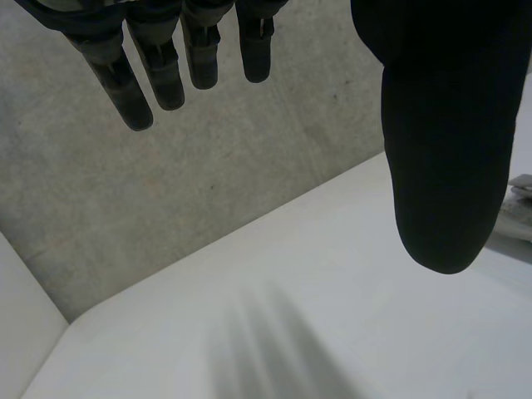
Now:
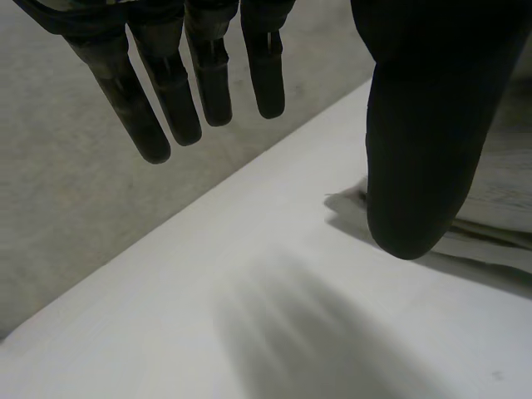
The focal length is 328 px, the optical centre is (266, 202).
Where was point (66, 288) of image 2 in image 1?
[136, 280]
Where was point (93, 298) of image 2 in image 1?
[168, 292]
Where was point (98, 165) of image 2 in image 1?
[187, 161]
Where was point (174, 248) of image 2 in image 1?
[257, 252]
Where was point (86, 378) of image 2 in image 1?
[172, 372]
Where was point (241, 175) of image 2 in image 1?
[325, 190]
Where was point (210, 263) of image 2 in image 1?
[308, 271]
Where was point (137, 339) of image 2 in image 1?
[230, 339]
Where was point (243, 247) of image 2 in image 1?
[349, 258]
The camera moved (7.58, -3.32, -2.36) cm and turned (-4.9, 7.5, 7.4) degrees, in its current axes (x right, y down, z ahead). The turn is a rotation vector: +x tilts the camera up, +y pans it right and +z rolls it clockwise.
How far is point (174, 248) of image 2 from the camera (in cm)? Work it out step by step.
In image 1: (257, 252)
Lens distortion: small
With the camera's turn undone = (257, 252) rotated by (4.9, -7.5, -7.4) degrees = (219, 228)
Shift in x = 219 - 174 = 45 px
Pixels from centre = 219 - 266 = -47 px
Depth = (focal length * move right - pixels from centre * move ahead) / shift = (328 * 7.58 - (-47) * (-2.36)) / 45 = (2486.24 - 110.92) / 45 = 2375.32 / 45 = 52.8 cm
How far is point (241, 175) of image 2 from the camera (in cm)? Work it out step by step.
In image 1: (325, 190)
Lens distortion: small
With the camera's turn undone = (325, 190) rotated by (4.9, -7.5, -7.4) degrees = (278, 157)
Shift in x = 278 - 241 = 37 px
Pixels from centre = 278 - 266 = 12 px
Depth = (focal length * move right - pixels from centre * move ahead) / shift = (328 * 7.58 - 12 * (-2.36)) / 37 = (2486.24 - (-28.32)) / 37 = 2514.56 / 37 = 68.0 cm
